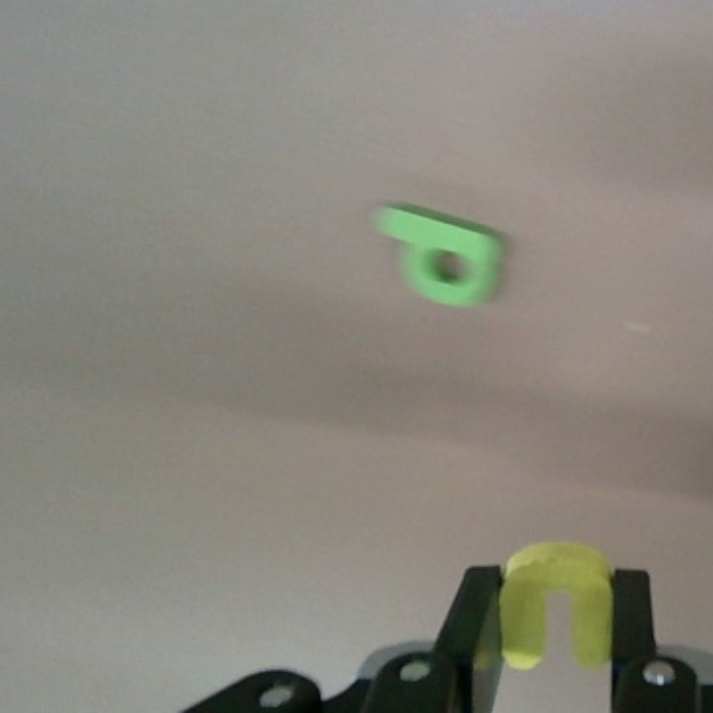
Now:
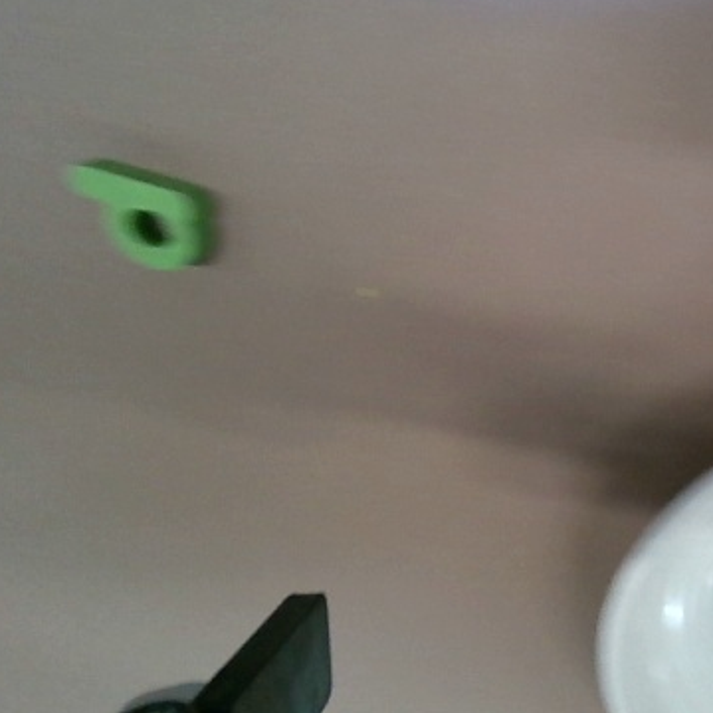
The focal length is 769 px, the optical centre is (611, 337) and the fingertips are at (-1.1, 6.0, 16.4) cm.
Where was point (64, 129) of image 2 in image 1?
[376, 175]
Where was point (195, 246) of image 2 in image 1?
[488, 284]
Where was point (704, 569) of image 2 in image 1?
out of view
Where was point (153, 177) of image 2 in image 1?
[453, 220]
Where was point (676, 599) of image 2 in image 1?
out of view
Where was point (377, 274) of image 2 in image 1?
[646, 311]
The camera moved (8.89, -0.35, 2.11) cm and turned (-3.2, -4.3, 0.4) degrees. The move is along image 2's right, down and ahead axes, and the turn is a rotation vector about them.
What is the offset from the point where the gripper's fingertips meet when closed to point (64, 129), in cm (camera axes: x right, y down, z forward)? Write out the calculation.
In image 1: (376, 175)
Lens distortion: small
Without the rotation = (376, 175) rotated by (3.2, 4.3, -0.4) degrees = (434, 135)
Disparity in x = 434 - 64 = 370 px
Pixels from centre = 434 - 611 = -177 px
Depth = (focal length * move right - pixels from centre * move ahead) / disparity = (769 * 8.89 - (-177) * 2.11) / 370 = (6836.41 - (-373.47)) / 370 = 7209.88 / 370 = 19.5 cm
Right of the camera = (x - centre x) * depth / focal length = (64 - 611) * 19.5 / 769 = -13.9 cm
Down from the camera = (y - centre y) * depth / focal length = (129 - 337) * 19.5 / 769 = -5.3 cm
From the fingertips = (right, down, depth) - fingertips = (-13.9, -5.3, 19.5) - (-1.1, 6.0, 16.4) = (-12.8, -11.3, 3.1) cm
Between the fingers? no
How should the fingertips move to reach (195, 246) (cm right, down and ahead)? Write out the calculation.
In image 1: (488, 284)
Lens distortion: small
Without the rotation = (488, 284) rotated by (3.2, 4.3, -0.4) degrees = (546, 242)
Disparity in x = 546 - 195 = 351 px
Pixels from centre = 546 - 611 = -65 px
Depth = (focal length * move right - pixels from centre * move ahead) / disparity = (769 * 8.89 - (-65) * 2.11) / 351 = (6836.41 - (-137.15)) / 351 = 6973.56 / 351 = 19.9 cm
Right of the camera = (x - centre x) * depth / focal length = (195 - 611) * 19.9 / 769 = -10.8 cm
Down from the camera = (y - centre y) * depth / focal length = (246 - 337) * 19.9 / 769 = -2.4 cm
From the fingertips = (right, down, depth) - fingertips = (-10.8, -2.4, 19.9) - (-1.1, 6.0, 16.4) = (-9.7, -8.4, 3.5) cm
Between the fingers? no
